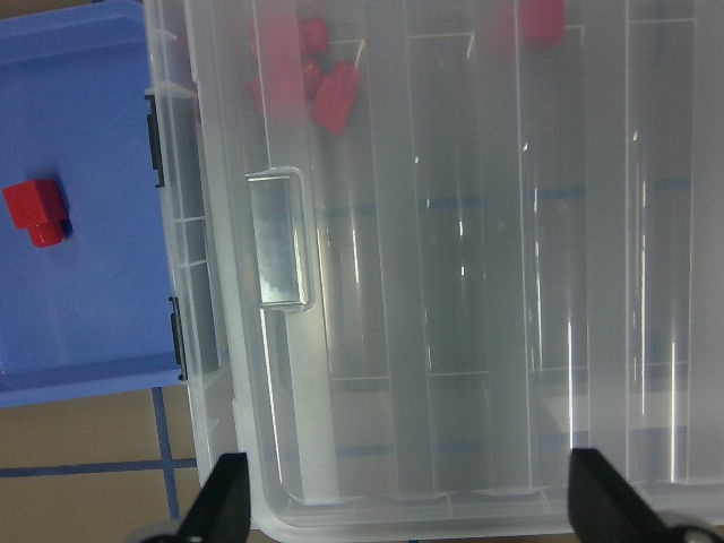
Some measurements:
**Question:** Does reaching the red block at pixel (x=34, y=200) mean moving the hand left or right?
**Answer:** Left for the red block at pixel (x=34, y=200).

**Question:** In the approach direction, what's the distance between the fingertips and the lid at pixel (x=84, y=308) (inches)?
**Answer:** 13.2 in along the approach axis.

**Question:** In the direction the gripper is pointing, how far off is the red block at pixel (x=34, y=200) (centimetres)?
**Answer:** 30.6 cm or so.

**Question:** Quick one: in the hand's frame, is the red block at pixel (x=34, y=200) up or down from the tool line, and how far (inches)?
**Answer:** Shift 3.4 in up.

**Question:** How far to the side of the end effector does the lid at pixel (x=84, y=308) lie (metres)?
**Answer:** 0.282 m to the left, roughly.

